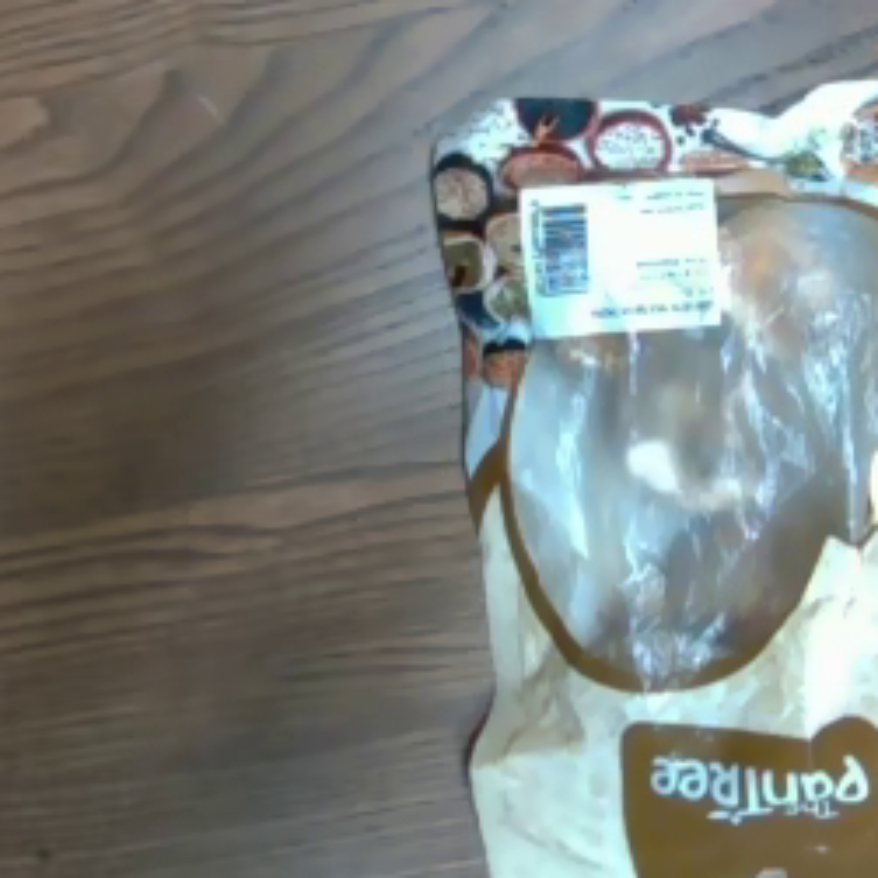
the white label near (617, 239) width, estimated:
5 cm
